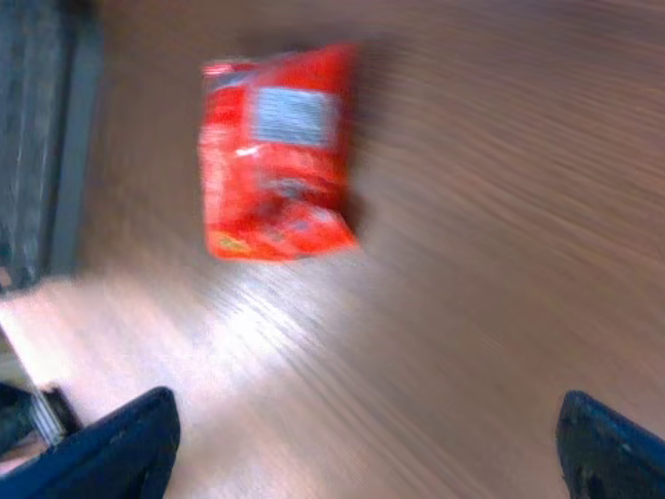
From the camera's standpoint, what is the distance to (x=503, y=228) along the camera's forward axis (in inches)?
8.78

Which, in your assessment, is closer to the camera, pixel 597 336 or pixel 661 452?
pixel 661 452

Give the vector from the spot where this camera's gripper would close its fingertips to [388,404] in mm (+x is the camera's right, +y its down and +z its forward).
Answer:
(28, 61, 182)

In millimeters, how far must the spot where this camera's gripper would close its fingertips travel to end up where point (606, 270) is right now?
154

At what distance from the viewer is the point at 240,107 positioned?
276mm

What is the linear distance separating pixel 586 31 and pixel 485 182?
0.265ft

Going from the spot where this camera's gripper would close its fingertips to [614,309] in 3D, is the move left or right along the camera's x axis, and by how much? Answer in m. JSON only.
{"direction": "right", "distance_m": 0.119}

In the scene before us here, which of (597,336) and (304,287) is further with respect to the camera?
(304,287)

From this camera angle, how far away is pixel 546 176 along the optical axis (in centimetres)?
20.8

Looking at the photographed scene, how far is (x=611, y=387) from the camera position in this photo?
0.194 meters

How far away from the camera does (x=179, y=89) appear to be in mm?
415

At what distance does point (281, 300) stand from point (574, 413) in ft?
0.875

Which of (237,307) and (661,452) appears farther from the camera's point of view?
(237,307)

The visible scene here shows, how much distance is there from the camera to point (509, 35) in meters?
0.216

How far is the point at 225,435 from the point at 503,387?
0.858ft

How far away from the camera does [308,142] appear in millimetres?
267

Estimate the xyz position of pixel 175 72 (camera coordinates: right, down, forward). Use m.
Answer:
(-0.142, -0.161, 0.419)

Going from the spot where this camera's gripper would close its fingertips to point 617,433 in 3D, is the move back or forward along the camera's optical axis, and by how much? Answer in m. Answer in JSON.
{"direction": "back", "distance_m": 0.024}

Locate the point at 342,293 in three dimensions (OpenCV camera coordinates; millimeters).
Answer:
(7, 29, 298)

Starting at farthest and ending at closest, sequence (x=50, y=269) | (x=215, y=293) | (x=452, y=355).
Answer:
1. (x=50, y=269)
2. (x=215, y=293)
3. (x=452, y=355)

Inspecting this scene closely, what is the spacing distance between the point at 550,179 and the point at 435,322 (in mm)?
99

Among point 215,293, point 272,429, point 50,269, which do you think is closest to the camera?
point 272,429

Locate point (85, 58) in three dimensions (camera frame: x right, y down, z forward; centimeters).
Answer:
(-27.1, -20.9, 51.0)

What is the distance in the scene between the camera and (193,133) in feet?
1.323

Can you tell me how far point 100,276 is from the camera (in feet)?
1.796

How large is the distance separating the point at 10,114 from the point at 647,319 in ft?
1.861

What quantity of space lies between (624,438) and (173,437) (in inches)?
3.36
